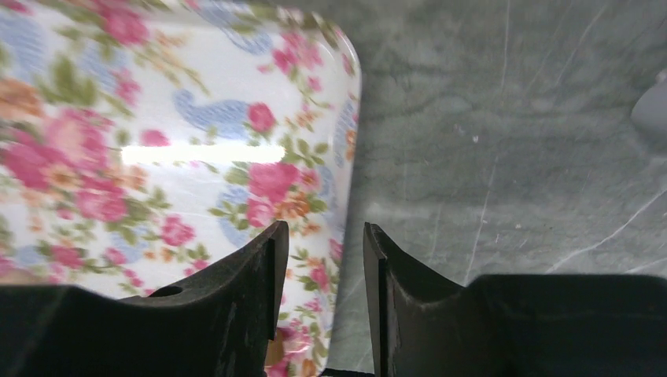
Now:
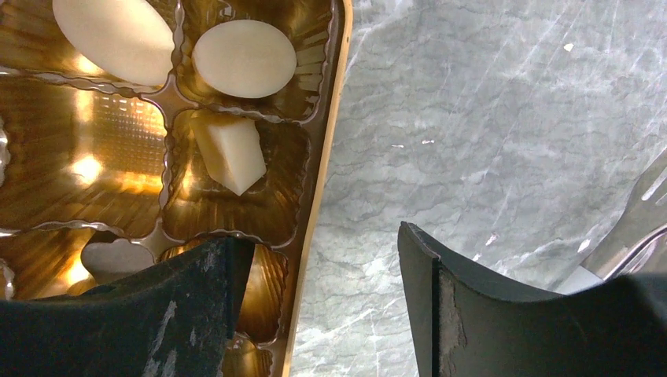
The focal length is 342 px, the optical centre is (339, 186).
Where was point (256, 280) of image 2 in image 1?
moved
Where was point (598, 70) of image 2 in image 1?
out of view
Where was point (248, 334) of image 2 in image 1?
moved
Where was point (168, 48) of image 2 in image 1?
out of view
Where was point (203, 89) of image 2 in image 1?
out of view
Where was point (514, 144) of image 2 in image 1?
out of view
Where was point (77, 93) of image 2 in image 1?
out of view
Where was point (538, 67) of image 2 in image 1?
out of view
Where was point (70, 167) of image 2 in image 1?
out of view
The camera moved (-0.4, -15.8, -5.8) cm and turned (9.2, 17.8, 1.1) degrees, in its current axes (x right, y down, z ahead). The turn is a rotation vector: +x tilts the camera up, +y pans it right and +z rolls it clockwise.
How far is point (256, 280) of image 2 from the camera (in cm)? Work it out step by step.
In image 1: it moved, so can't triangulate
Estimated depth: about 12.8 cm
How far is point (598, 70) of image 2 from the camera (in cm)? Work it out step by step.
In image 1: out of view, so can't triangulate
Estimated depth: about 19.4 cm
